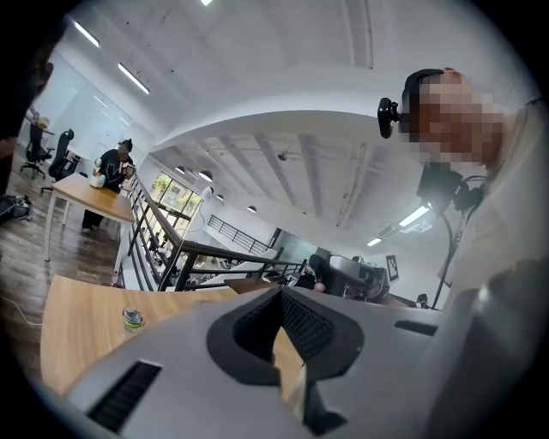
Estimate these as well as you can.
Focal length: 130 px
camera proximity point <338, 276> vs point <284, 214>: point <338, 276>
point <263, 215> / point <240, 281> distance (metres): 5.2
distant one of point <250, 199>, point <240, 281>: point <250, 199>
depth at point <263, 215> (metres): 6.4
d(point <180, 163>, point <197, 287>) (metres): 6.4
